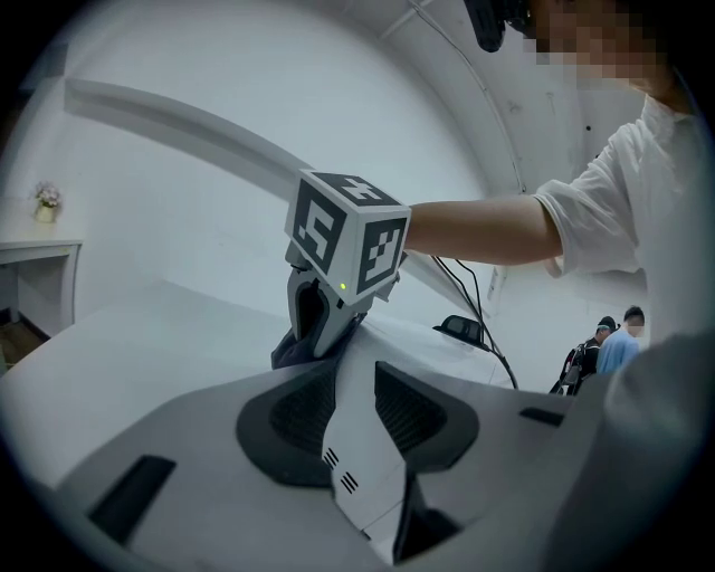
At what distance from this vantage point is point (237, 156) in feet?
1.969

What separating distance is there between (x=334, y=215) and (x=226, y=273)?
84.7cm

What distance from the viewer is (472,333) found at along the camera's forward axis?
1.146 metres

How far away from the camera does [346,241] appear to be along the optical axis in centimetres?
9.7

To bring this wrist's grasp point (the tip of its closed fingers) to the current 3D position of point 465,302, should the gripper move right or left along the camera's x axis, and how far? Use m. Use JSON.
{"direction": "right", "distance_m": 1.459}

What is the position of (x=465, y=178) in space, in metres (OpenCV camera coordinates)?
(1.142, -1.118, 1.449)

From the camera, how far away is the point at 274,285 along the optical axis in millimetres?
826

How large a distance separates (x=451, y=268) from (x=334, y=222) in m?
1.666

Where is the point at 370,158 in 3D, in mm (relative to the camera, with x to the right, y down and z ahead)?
(72, -711, 830)

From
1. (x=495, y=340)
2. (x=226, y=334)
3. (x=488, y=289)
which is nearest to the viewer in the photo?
(x=226, y=334)

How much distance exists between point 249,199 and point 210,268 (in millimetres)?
376

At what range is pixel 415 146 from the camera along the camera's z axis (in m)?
1.000

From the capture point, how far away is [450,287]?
1.782 meters

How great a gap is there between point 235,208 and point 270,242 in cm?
24.2

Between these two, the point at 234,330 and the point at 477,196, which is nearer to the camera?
the point at 234,330

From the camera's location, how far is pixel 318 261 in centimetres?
12.2

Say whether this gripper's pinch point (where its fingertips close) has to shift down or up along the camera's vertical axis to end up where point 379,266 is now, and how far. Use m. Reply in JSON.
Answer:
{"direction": "up", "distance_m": 0.065}

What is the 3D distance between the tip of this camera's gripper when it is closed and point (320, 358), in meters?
0.106

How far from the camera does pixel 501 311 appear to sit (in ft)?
8.745

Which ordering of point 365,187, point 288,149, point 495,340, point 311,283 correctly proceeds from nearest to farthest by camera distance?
1. point 365,187
2. point 311,283
3. point 288,149
4. point 495,340

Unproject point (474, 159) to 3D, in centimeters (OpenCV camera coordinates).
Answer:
(143.0, -152.6, 155.4)

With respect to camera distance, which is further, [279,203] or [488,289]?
[488,289]

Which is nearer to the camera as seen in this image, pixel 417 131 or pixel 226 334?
pixel 226 334

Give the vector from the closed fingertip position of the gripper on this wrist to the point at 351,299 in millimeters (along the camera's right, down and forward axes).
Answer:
(-12, -42, 5)

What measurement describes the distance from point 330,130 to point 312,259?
0.938 m

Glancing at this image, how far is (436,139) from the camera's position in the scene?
1123 millimetres

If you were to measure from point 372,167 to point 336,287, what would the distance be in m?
0.992
